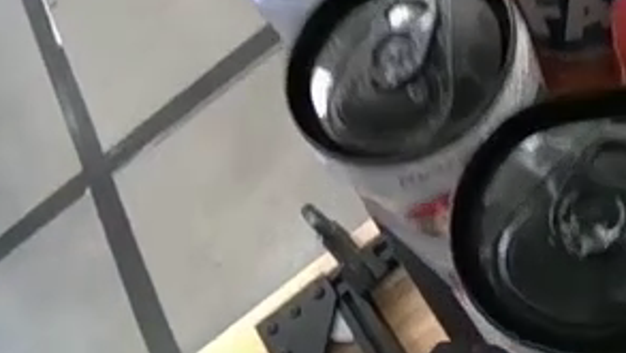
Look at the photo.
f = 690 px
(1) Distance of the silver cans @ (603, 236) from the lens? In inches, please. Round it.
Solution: 5 inches
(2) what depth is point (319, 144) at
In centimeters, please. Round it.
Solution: 15 centimeters
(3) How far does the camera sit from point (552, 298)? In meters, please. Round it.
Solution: 0.12 meters
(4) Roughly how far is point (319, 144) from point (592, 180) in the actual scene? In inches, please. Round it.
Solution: 2 inches
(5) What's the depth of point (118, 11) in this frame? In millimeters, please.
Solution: 2091 millimeters
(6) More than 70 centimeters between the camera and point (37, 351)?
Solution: yes
